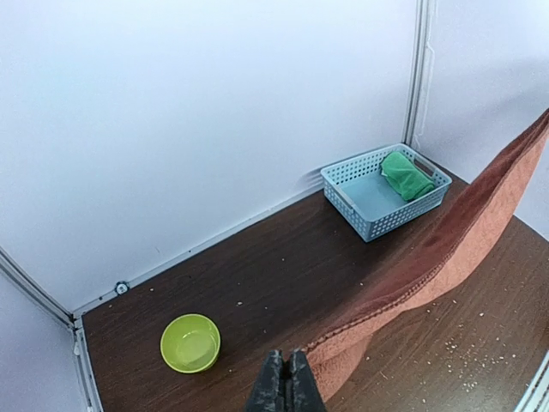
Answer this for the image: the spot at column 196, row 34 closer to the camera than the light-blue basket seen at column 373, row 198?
Yes.

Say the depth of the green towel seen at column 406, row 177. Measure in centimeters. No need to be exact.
Approx. 72 centimeters.

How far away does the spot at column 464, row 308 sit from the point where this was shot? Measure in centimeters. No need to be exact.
Approx. 50 centimeters.

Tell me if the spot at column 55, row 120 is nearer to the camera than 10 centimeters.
No.

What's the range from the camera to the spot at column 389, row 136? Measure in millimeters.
Approx. 898 millimeters.

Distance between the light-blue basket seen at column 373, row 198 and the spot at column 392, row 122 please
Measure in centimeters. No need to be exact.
Approx. 31 centimeters.

